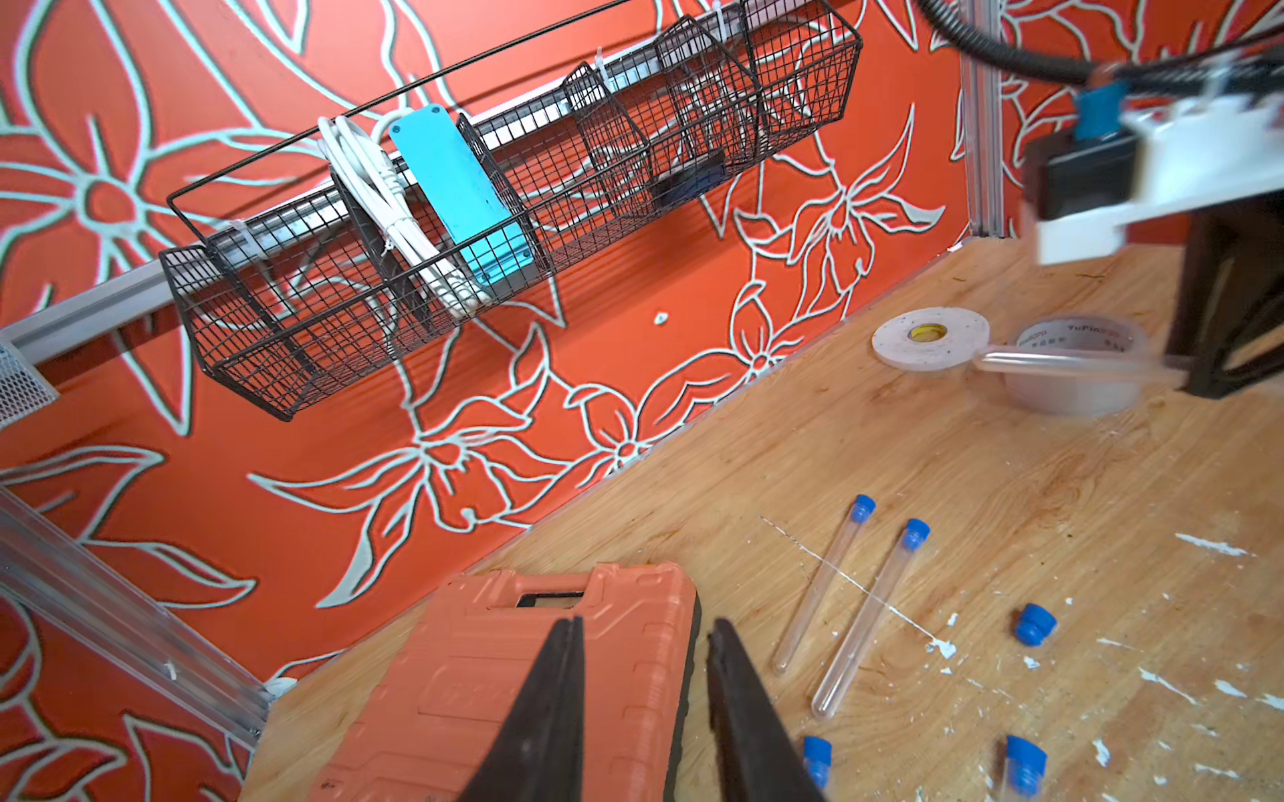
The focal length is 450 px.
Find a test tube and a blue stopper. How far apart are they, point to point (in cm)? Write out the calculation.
Test tube: pixel (840, 675), depth ≈ 30.3 cm
Blue stopper: pixel (1036, 625), depth ≈ 27.2 cm
Gap across the image ≈ 11.6 cm
Depth gap = 30.3 − 27.2 = 3.1 cm
Straight-line distance = √(gap across the image² + depth gap²) = √(11.6² + 3.1²) = 12.0 cm
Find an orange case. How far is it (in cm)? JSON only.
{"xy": [421, 736], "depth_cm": 32.4}
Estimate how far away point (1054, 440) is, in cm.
37.8
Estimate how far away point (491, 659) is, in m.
0.355
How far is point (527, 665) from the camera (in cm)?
33.7
